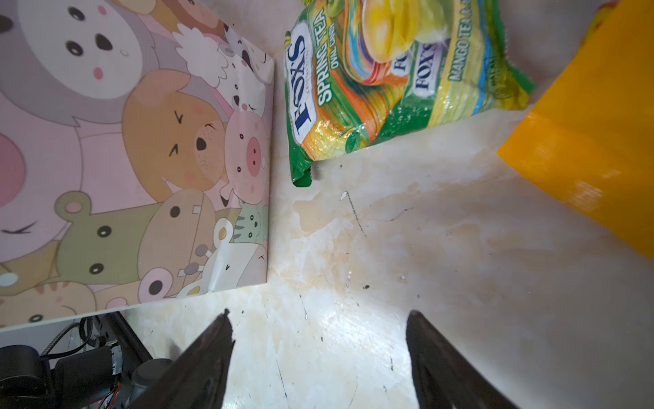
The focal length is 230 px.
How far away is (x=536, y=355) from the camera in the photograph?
0.104 metres

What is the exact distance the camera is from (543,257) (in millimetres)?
107

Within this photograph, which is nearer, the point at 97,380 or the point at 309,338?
the point at 309,338

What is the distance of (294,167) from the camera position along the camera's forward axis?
0.171 m

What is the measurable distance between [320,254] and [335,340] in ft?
0.182

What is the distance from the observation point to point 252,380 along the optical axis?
0.652 ft

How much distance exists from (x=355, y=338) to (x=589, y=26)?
19.8 centimetres

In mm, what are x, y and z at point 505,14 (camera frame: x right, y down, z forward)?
(105, -94, 128)

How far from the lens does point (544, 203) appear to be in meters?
0.109

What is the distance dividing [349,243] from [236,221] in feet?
0.280

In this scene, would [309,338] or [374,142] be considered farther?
[309,338]

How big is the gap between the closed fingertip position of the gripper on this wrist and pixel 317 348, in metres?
0.091

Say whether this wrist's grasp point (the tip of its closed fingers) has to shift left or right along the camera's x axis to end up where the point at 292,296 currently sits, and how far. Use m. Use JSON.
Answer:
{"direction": "left", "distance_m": 0.019}

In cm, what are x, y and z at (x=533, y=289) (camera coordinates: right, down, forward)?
(10.1, 4.2, 10.7)

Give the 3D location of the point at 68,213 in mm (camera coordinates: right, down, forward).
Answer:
(-110, 8, 102)

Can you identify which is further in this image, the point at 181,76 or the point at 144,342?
the point at 144,342

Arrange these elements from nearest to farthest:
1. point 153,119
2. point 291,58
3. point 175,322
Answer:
1. point 153,119
2. point 291,58
3. point 175,322

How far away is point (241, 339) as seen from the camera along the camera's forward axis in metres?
0.213

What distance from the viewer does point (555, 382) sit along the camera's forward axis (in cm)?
10.0

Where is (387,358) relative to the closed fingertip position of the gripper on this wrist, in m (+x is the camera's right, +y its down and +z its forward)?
(0.044, 0.043, 0.045)

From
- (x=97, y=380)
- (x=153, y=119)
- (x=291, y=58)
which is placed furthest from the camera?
(x=97, y=380)

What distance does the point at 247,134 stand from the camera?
0.178 m

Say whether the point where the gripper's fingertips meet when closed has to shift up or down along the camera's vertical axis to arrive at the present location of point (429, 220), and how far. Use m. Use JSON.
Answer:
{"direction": "up", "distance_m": 0.036}

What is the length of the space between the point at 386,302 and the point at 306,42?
18.2cm

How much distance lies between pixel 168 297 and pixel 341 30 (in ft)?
0.627

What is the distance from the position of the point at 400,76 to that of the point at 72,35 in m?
0.151

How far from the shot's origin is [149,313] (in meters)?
0.324
